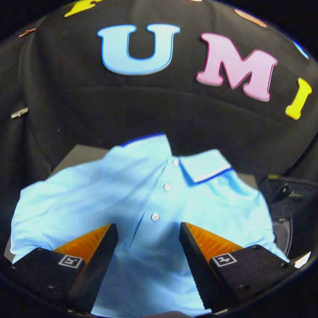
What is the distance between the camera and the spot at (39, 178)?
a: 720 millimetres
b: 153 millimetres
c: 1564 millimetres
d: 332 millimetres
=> a: 720 millimetres
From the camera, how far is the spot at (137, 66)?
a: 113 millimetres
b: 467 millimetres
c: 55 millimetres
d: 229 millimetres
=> b: 467 millimetres
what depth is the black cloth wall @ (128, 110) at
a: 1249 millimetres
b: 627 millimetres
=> b: 627 millimetres
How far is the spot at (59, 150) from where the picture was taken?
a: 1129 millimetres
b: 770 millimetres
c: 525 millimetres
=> b: 770 millimetres
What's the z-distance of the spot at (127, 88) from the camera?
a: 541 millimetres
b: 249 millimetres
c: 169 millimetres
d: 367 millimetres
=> a: 541 millimetres
